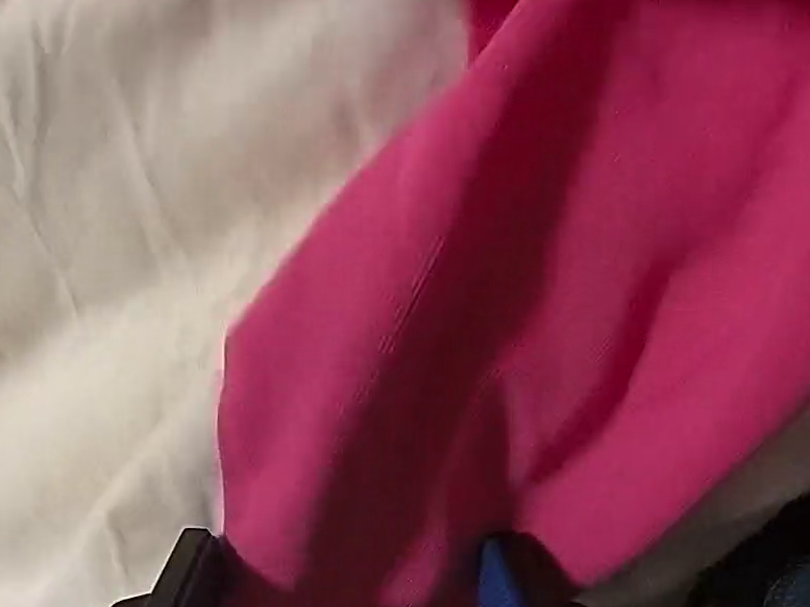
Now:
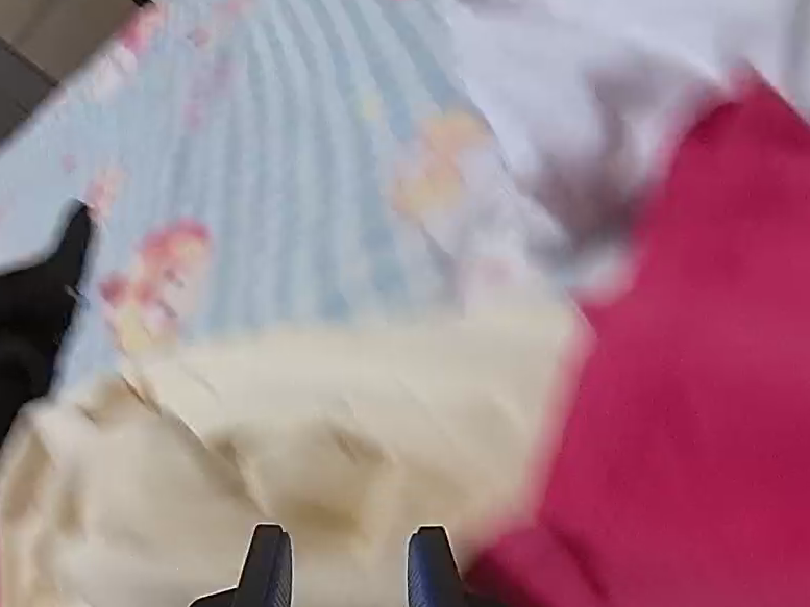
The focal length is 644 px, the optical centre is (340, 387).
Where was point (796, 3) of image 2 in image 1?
out of view
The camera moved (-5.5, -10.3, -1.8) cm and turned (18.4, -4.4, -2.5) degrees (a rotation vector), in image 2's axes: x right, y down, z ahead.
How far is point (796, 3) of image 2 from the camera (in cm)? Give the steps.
Match in image 1: out of view, so can't triangulate
Depth by eye: about 14.3 cm
